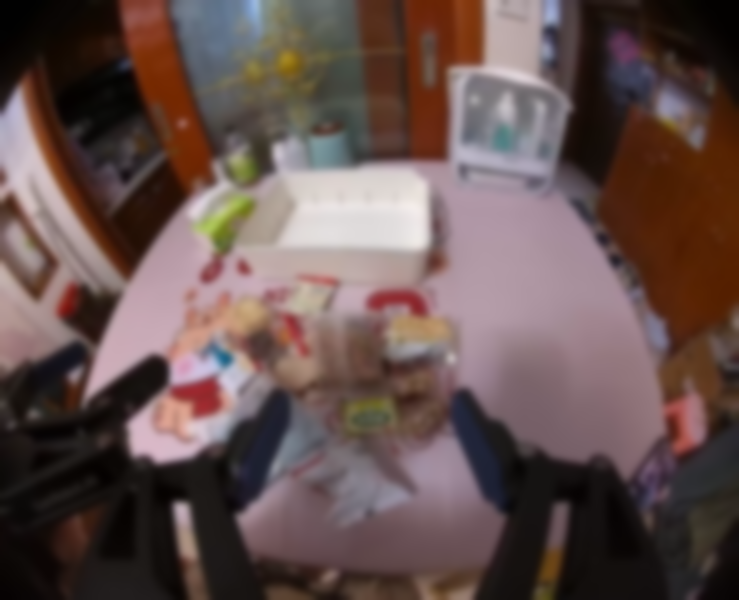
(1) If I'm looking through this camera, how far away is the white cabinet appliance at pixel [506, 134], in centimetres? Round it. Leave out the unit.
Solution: 48
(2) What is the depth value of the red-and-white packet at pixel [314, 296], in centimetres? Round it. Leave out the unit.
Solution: 44
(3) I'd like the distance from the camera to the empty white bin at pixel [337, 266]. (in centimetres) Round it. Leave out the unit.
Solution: 42
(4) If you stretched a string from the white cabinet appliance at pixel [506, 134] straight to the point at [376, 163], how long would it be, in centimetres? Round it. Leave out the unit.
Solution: 37
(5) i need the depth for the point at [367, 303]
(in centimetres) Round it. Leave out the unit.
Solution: 44
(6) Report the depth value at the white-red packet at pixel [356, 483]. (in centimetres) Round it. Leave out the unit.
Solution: 24
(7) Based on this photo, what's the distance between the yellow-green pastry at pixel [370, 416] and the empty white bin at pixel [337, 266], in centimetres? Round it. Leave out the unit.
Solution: 23
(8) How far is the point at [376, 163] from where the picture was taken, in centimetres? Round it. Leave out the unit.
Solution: 70
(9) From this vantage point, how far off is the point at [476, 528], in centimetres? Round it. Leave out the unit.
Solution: 25
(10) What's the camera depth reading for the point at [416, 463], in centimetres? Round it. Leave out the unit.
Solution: 30
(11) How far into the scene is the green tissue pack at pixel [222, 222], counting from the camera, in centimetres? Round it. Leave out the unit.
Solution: 50
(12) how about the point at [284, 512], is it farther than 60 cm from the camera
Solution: no
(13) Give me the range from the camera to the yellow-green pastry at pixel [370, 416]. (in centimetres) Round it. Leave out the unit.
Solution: 32
